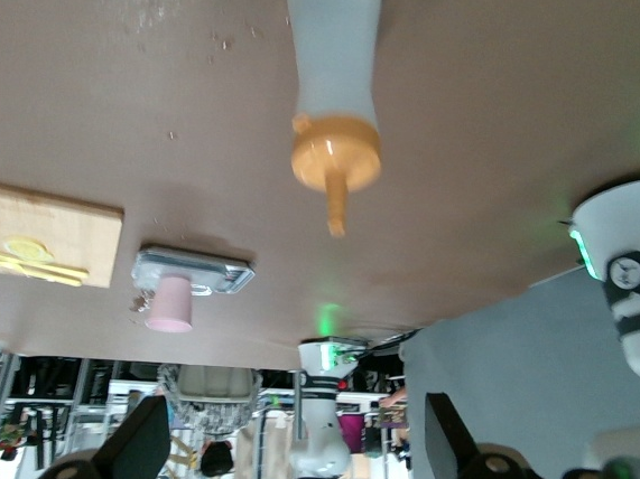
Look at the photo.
The surface at (x=337, y=270) lies at roughly 85.6 centimetres from the camera.
The surface at (x=223, y=388) lies at a distance from the surface at (x=633, y=54) of about 254.9 centimetres.
The surface at (x=633, y=54) sits 37.1 centimetres from the camera.
In camera coordinates, the surface at (x=220, y=33) has a depth of 35.7 centimetres.
